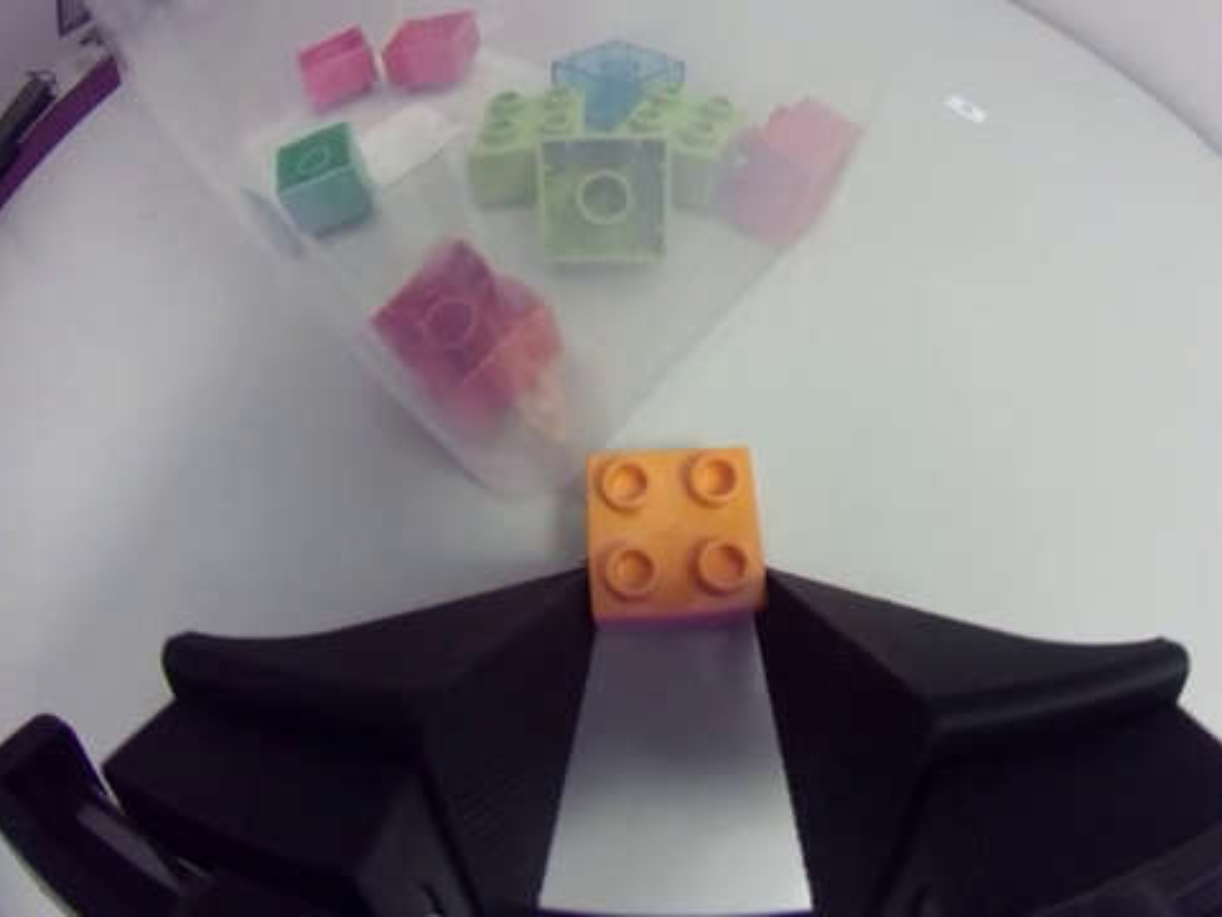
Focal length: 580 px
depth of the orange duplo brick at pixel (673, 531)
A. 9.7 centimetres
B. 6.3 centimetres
A
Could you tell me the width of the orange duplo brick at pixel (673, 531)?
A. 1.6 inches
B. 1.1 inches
B
